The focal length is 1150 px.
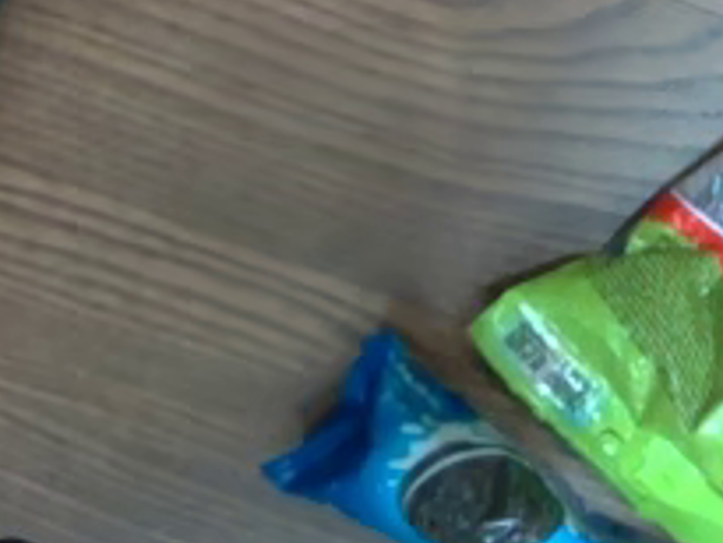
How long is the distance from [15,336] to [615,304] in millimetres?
195

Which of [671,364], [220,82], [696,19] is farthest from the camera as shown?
[220,82]

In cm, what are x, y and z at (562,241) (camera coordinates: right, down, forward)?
(6.6, -1.0, 37.3)

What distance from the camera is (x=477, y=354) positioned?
381mm

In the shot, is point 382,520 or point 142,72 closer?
point 382,520

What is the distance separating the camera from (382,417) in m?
0.358

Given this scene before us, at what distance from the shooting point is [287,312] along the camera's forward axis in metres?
0.392

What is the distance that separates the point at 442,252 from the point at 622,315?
68 millimetres

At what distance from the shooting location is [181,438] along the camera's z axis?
1.314ft

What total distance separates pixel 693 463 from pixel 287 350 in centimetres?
13.6

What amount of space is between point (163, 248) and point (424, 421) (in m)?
0.106

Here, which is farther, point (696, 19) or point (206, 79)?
point (206, 79)

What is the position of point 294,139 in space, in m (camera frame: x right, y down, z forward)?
(-0.020, -0.043, 0.388)

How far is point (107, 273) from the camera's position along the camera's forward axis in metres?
0.402

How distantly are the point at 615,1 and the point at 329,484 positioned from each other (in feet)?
0.582

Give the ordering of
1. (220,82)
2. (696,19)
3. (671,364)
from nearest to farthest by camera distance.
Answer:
(671,364) < (696,19) < (220,82)

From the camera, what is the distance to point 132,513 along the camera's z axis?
40.5 cm

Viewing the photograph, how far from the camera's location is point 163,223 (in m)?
0.397

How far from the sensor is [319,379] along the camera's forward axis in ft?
1.282

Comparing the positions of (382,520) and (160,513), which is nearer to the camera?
(382,520)

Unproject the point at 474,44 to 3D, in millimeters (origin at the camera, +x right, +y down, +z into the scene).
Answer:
(37, -74, 375)

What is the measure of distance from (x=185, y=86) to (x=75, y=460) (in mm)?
126

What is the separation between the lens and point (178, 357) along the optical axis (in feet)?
1.309
